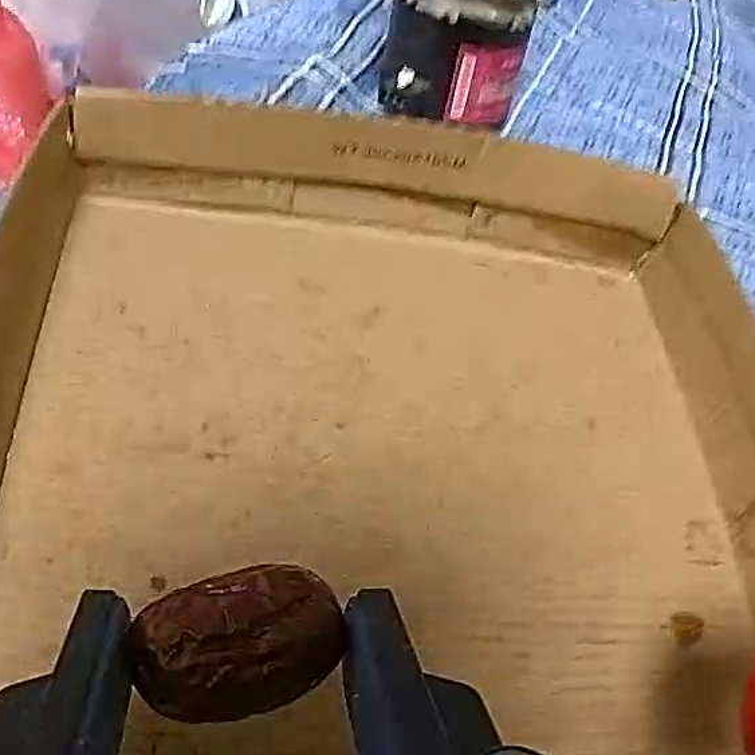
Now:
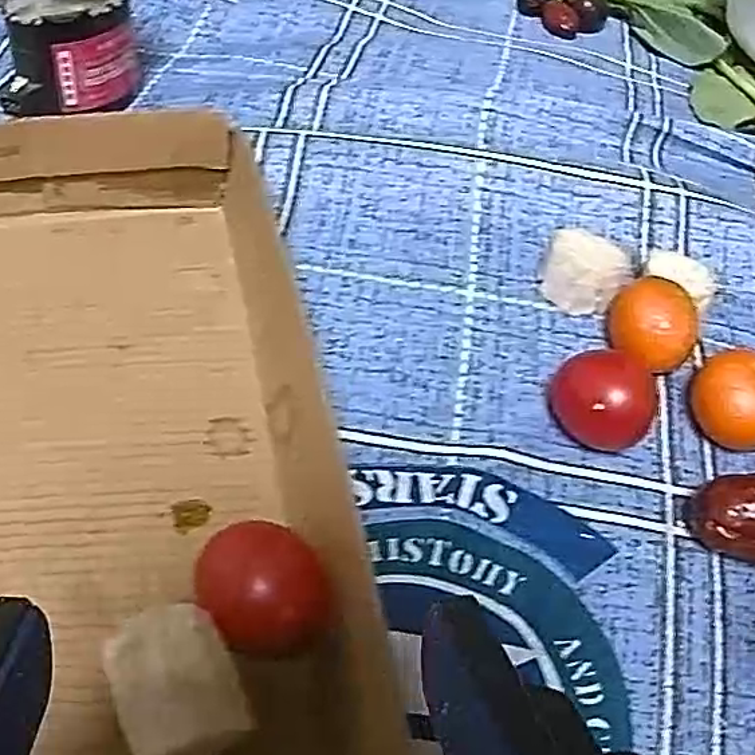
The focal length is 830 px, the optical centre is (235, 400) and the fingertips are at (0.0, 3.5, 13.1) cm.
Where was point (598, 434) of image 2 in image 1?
out of view
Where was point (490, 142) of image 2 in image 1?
out of view
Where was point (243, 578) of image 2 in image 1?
out of view
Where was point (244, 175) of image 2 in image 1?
[699, 254]
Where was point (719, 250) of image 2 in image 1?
out of view
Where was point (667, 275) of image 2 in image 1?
out of view
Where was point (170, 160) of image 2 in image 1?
[611, 216]
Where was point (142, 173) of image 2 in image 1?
[579, 223]
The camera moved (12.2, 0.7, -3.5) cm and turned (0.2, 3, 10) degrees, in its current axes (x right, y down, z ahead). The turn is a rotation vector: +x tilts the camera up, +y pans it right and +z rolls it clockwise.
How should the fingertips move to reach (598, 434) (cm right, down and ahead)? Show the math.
In image 1: out of view, so can't triangulate
Depth ≈ 22.4 cm
Right of the camera ≈ 10.5 cm
Down from the camera ≈ 1.0 cm
Offset = (right, down, depth) - fingertips = (10.5, 1.0, 22.4) - (0.0, 3.5, 13.1) = (10.5, -2.5, 9.3) cm
Between the fingers? no
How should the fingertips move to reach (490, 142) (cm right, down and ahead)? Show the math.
In image 1: out of view, so can't triangulate
Depth ≈ 32.0 cm
Right of the camera ≈ 10.5 cm
Down from the camera ≈ -10.7 cm
Offset = (right, down, depth) - fingertips = (10.5, -10.7, 32.0) - (0.0, 3.5, 13.1) = (10.5, -14.2, 18.9) cm
Between the fingers? no
